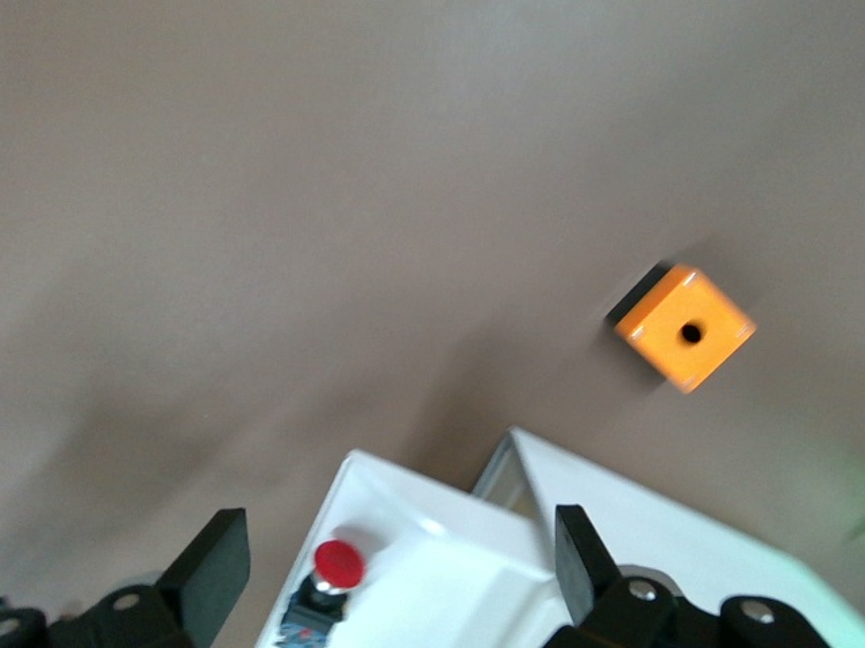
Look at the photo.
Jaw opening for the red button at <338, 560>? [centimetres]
3.4 cm
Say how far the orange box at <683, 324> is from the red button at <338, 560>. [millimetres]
323 mm
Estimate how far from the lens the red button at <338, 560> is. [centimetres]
35.1 cm
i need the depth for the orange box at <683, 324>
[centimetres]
42.9 cm
